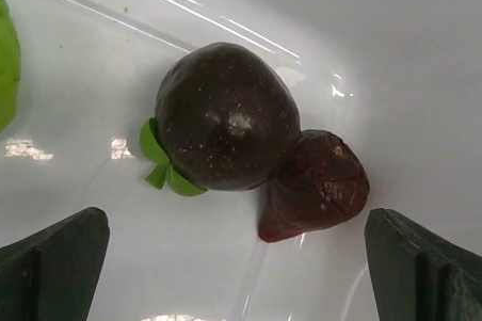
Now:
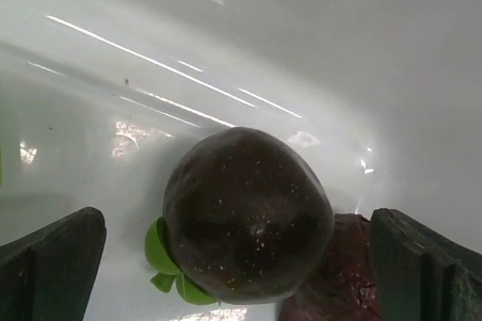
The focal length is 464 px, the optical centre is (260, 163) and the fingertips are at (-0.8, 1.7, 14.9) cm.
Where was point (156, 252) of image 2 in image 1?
[149, 144]
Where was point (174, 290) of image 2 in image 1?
[166, 185]
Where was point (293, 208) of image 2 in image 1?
[261, 97]
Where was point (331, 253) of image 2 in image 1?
[299, 155]
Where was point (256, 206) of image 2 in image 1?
[230, 93]
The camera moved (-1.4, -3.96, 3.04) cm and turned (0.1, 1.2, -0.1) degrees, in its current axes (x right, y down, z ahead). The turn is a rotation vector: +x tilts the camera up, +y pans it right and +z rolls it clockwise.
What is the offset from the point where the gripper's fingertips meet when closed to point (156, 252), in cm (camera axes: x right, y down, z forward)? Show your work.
In image 1: (149, 144)
Lens distortion: small
Corrected for the turn = (149, 144) rotated by (-0.1, -1.2, 0.1) degrees = (139, 145)
Shift in y = 145 - 252 = -107 px
Pixels from centre = 145 - 163 = -18 px
Depth = (focal length * move down - pixels from centre * move ahead) / shift = (464 * (-3.96) - (-18) * 3.04) / (-107) = (-1837.44 - (-54.72)) / (-107) = -1782.72 / (-107) = 16.7 cm
Right of the camera = (x - centre x) * depth / focal length = (156 - 260) * 16.7 / 464 = -3.7 cm
Down from the camera = (y - centre y) * depth / focal length = (252 - 163) * 16.7 / 464 = 3.2 cm
Offset = (right, down, depth) - fingertips = (-3.7, 3.2, 16.7) - (-0.8, 1.7, 14.9) = (-2.9, 1.5, 1.8) cm
Between the fingers? no
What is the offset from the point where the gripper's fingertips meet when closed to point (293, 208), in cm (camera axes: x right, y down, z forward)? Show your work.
In image 1: (261, 97)
Lens distortion: small
Corrected for the turn = (261, 97) rotated by (-0.1, -1.2, 0.1) degrees = (251, 98)
Shift in y = 98 - 208 = -110 px
Pixels from centre = 98 - 163 = -65 px
Depth = (focal length * move down - pixels from centre * move ahead) / shift = (464 * (-3.96) - (-65) * 3.04) / (-110) = (-1837.44 - (-197.6)) / (-110) = -1639.84 / (-110) = 14.9 cm
Right of the camera = (x - centre x) * depth / focal length = (293 - 260) * 14.9 / 464 = 1.1 cm
Down from the camera = (y - centre y) * depth / focal length = (208 - 163) * 14.9 / 464 = 1.4 cm
Offset = (right, down, depth) - fingertips = (1.1, 1.4, 14.9) - (-0.8, 1.7, 14.9) = (1.9, -0.3, 0.0) cm
Between the fingers? yes
